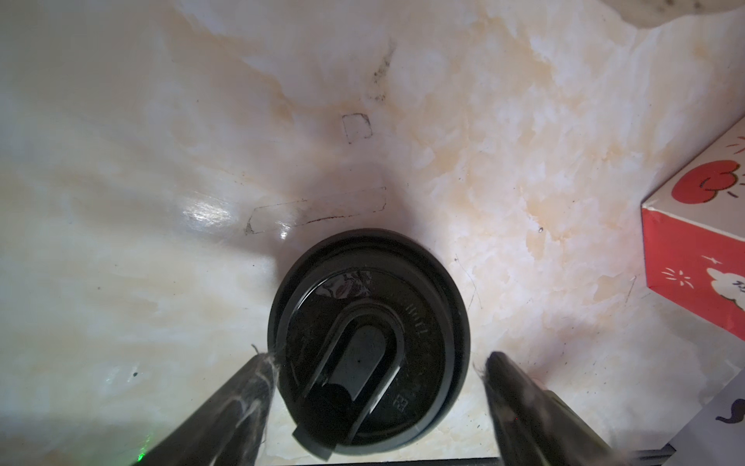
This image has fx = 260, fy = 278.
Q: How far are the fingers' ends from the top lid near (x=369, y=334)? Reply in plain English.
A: Straight-line range from the fingertips to the top lid near (x=369, y=334): 1.2cm.
